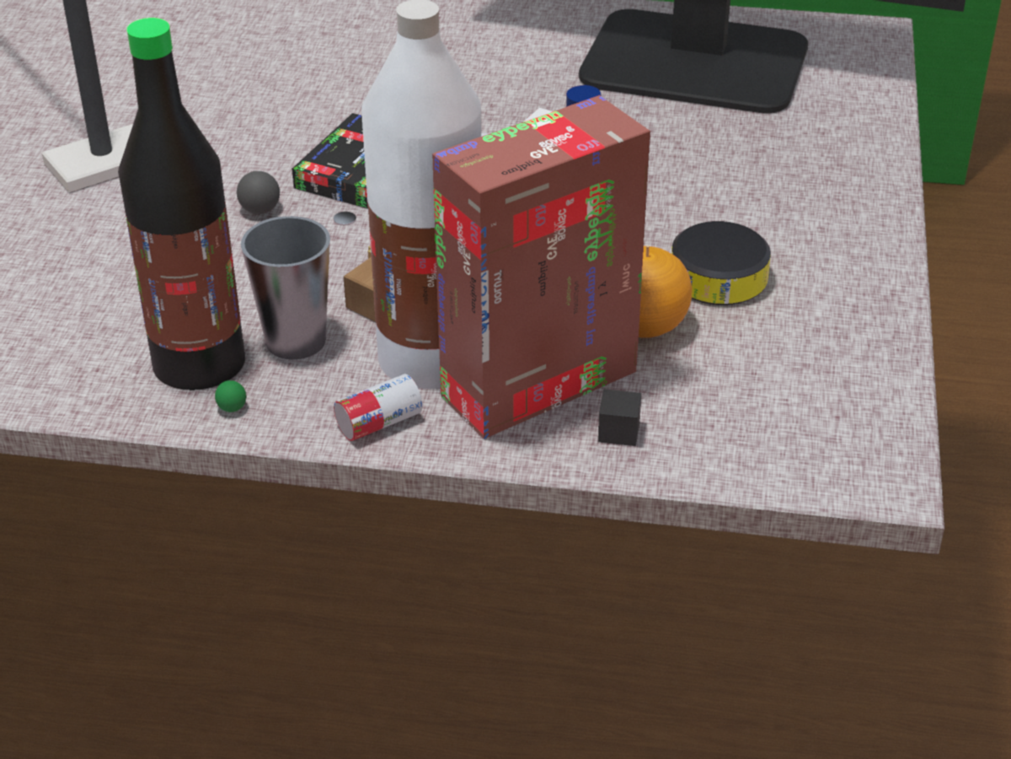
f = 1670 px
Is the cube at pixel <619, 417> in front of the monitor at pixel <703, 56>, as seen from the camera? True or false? true
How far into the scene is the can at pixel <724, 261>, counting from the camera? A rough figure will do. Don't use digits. one hundred forty-two centimetres
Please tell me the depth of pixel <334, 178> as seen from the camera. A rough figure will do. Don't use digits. one hundred fifty-four centimetres
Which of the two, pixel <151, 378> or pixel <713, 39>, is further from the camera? pixel <713, 39>
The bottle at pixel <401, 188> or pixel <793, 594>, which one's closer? the bottle at pixel <401, 188>
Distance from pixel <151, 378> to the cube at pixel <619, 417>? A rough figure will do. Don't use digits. thirty-eight centimetres
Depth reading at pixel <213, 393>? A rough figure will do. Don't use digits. one hundred thirty-four centimetres
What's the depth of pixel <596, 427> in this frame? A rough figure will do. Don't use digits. one hundred thirty centimetres
